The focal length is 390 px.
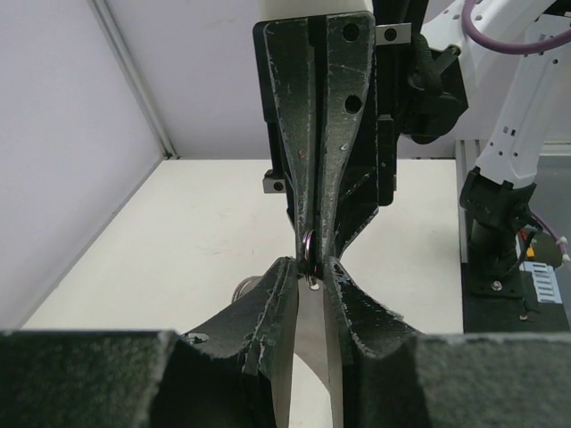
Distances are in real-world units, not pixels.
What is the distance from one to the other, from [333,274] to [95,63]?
0.846m

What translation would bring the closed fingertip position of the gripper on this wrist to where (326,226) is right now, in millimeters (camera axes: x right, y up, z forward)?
(8, 14, 10)

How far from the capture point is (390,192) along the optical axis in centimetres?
21.5

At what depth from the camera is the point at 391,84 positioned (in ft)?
0.693

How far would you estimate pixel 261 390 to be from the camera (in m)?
0.057

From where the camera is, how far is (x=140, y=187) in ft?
3.056

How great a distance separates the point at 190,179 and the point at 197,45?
0.289 metres

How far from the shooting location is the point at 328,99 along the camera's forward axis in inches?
7.08

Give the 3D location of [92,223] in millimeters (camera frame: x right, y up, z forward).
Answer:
(-390, -19, 811)

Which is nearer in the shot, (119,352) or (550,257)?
(119,352)

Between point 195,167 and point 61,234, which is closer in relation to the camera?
point 61,234

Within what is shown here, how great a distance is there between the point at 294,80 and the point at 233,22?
65.1 centimetres

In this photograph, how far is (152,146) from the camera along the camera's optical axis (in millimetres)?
961

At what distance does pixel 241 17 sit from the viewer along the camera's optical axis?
74.1 centimetres

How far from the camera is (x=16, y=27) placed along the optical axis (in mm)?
657

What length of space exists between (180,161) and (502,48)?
799 mm

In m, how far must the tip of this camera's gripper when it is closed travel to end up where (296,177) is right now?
0.041

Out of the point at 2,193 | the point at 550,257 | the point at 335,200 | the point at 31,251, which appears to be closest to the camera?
the point at 335,200

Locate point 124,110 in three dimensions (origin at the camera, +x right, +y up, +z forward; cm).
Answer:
(-35.1, 22.8, 87.3)

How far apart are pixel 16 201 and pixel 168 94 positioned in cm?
38.3

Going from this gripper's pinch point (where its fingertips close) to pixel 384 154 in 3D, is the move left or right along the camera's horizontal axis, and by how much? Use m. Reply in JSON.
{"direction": "right", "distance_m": 0.045}

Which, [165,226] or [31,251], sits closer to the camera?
[31,251]

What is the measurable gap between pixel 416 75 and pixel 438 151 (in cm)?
58.9

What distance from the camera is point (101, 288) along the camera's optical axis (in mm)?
707

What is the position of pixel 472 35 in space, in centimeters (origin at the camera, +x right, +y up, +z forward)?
(15.4, 14.8, 30.8)

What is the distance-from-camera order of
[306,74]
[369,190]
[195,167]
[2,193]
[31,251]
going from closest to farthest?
1. [306,74]
2. [369,190]
3. [2,193]
4. [31,251]
5. [195,167]

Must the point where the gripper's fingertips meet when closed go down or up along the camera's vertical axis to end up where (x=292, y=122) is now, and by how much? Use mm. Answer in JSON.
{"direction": "up", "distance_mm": 62}
